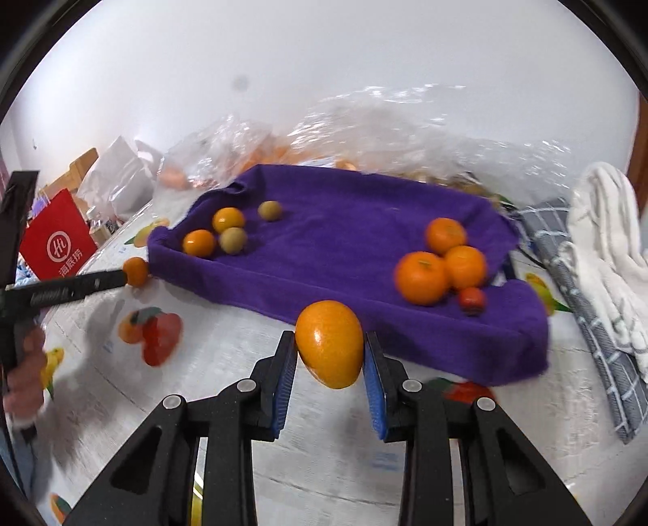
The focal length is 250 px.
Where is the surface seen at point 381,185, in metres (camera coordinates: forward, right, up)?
(0.292, 0.065, 0.111)

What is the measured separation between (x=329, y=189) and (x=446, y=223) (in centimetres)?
15.8

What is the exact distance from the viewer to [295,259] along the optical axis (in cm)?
23.1

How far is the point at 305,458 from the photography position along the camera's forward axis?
0.116m

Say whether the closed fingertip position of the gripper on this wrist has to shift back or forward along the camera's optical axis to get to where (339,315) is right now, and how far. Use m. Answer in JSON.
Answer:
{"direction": "back", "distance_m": 0.019}

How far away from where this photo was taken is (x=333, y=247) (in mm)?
242

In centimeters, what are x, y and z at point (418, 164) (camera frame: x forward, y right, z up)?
(28.9, 11.7, 14.5)

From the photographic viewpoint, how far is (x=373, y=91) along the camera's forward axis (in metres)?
0.286

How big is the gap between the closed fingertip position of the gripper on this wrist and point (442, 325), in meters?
0.069

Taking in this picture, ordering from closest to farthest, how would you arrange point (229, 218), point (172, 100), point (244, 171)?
point (229, 218)
point (244, 171)
point (172, 100)

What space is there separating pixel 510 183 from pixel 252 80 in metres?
0.455

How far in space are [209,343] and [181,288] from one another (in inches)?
3.04

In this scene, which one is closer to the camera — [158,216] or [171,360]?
[171,360]

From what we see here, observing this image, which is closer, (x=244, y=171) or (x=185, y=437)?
(x=185, y=437)

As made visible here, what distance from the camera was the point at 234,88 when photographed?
34.7 cm

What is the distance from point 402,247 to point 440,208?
0.086 meters

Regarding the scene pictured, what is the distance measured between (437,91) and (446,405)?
1.130 ft

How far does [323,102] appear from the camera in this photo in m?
0.336

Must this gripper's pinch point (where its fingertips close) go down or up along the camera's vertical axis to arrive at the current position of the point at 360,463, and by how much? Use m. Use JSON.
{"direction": "down", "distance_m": 0.071}

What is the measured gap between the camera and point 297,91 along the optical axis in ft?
1.102

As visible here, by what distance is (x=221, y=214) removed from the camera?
0.247m

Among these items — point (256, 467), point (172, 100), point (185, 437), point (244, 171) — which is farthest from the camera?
point (172, 100)

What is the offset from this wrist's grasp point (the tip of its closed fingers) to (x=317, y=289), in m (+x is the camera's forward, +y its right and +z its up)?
(0.030, -0.008, 0.027)

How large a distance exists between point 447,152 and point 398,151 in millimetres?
68

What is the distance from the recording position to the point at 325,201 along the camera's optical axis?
306mm

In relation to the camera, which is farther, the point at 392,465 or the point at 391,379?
the point at 392,465

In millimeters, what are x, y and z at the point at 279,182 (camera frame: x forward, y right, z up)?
(327, -69, 129)
